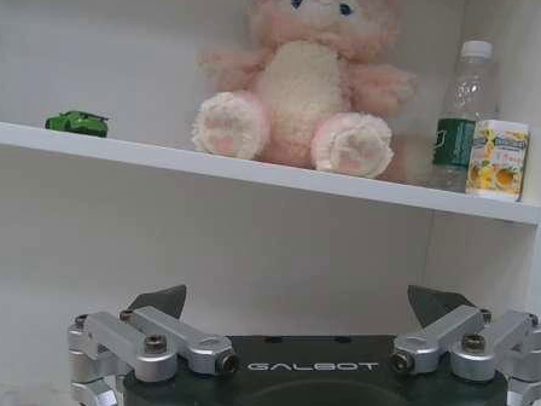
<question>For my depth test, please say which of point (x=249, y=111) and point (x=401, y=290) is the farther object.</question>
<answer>Point (x=401, y=290), I'd say.</answer>
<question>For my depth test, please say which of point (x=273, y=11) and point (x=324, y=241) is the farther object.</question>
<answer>Point (x=324, y=241), I'd say.</answer>
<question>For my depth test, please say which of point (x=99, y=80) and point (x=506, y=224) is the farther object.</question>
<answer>Point (x=99, y=80), I'd say.</answer>
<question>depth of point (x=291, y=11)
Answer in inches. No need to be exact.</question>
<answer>The camera is 22 inches from point (x=291, y=11).</answer>
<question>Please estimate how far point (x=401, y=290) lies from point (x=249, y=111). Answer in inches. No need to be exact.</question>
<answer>It comes to 15 inches.</answer>
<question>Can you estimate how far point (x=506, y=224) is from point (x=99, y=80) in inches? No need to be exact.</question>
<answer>Roughly 21 inches.</answer>
